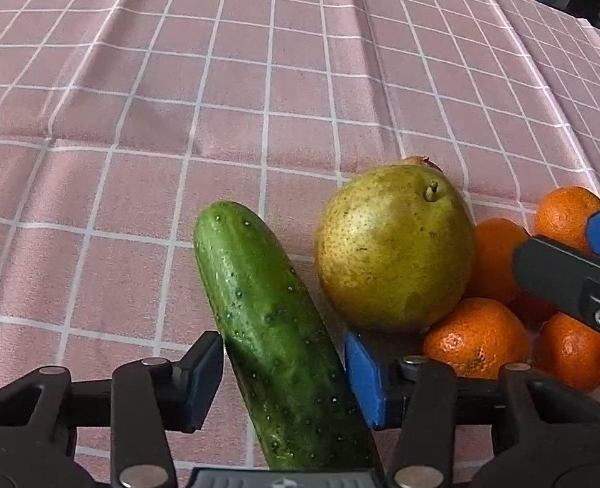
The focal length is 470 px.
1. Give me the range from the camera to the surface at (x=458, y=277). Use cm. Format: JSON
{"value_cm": 15.9}
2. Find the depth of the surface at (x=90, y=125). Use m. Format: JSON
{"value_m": 0.220}
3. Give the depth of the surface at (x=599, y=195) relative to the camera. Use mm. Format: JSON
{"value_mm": 275}
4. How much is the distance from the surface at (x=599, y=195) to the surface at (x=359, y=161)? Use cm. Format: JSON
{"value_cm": 17.9}
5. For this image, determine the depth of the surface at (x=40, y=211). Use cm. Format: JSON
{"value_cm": 19.1}
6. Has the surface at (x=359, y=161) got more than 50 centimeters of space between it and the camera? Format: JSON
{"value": false}
